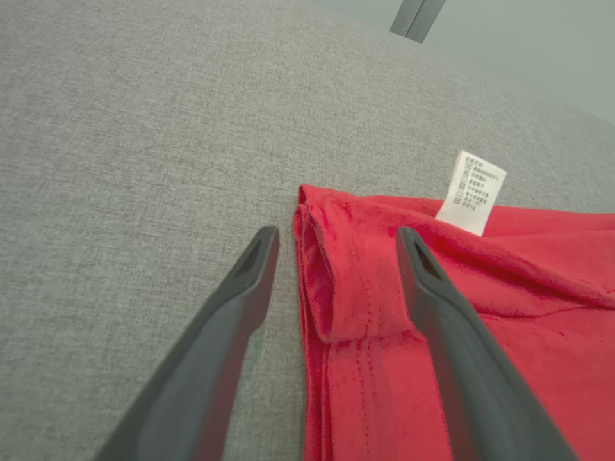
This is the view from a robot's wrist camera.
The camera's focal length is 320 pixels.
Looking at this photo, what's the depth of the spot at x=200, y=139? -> 157 mm
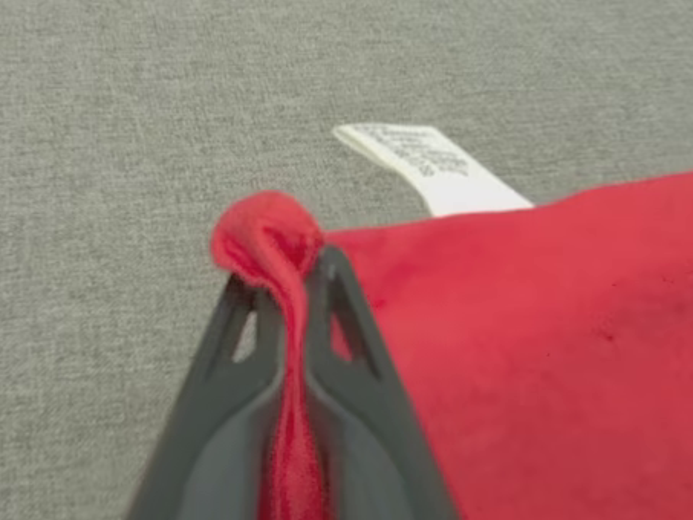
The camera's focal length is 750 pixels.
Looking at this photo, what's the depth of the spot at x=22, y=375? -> 155 mm
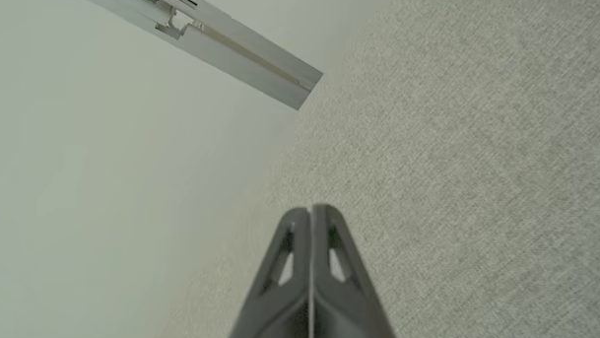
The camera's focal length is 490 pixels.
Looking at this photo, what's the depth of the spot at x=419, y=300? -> 209 mm
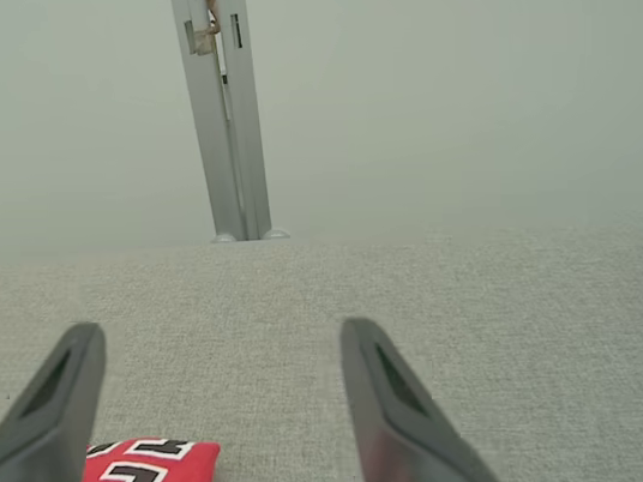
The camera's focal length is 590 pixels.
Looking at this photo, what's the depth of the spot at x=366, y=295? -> 361 mm
